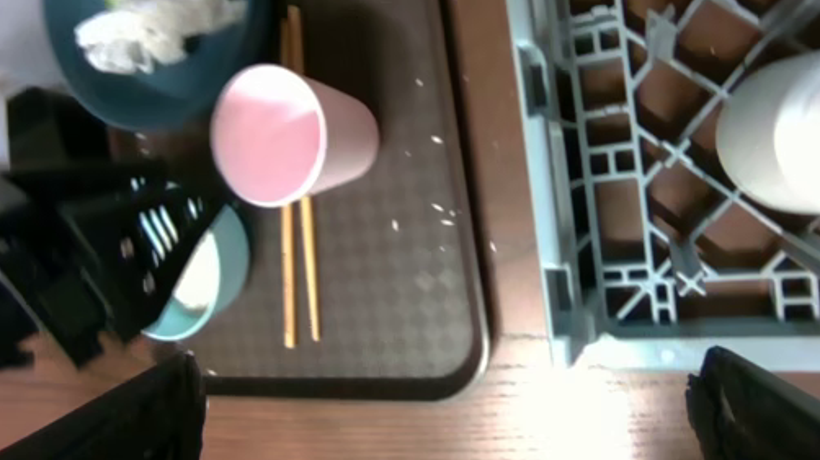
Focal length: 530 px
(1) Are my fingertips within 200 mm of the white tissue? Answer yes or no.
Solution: no
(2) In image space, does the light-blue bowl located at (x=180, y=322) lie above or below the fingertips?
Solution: The light-blue bowl located at (x=180, y=322) appears above the fingertips in the image.
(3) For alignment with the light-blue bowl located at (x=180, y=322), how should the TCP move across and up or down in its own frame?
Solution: Move 203 mm left and 182 mm down.
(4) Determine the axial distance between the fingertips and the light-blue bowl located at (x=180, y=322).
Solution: About 262 mm along the axis.
